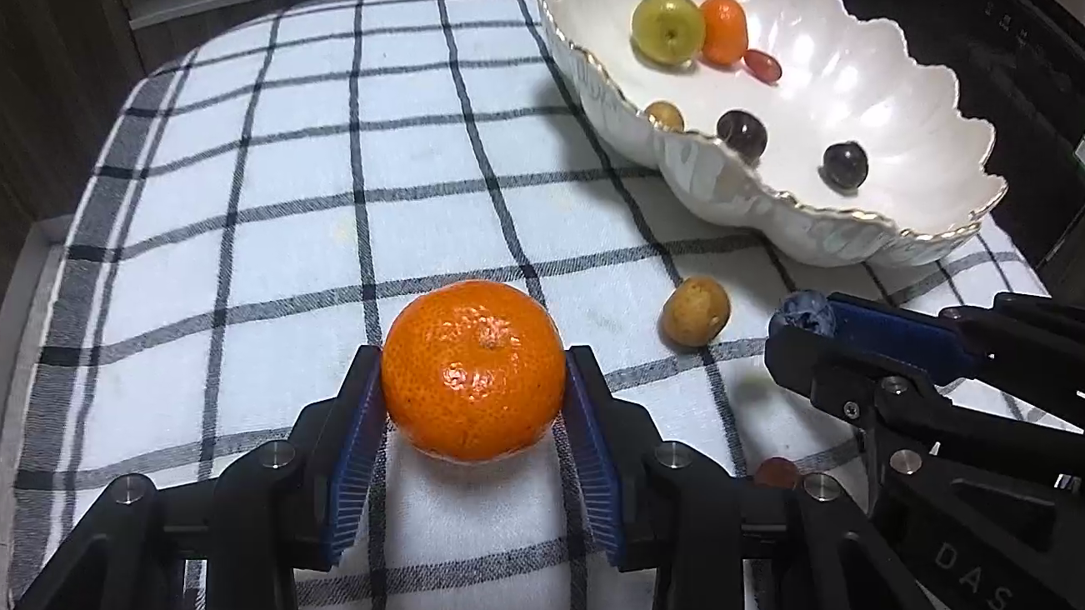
Give your best guess for how wide the mandarin at x=472, y=355 is.
Answer: 4.1 centimeters
Which has the larger depth value, the checked cloth or the brown fruit at x=694, y=314?
Answer: The checked cloth
